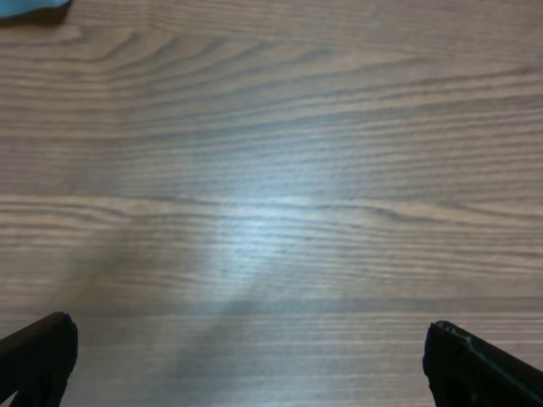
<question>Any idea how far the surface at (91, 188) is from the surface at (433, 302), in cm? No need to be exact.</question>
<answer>26 cm</answer>
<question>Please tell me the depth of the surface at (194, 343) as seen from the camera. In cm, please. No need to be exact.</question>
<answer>24 cm</answer>
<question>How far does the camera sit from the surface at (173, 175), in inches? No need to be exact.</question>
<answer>10 in</answer>
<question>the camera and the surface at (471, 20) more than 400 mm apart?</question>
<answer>no</answer>
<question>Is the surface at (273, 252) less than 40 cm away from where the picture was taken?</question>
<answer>yes</answer>
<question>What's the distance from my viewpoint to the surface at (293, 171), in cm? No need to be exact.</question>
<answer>27 cm</answer>
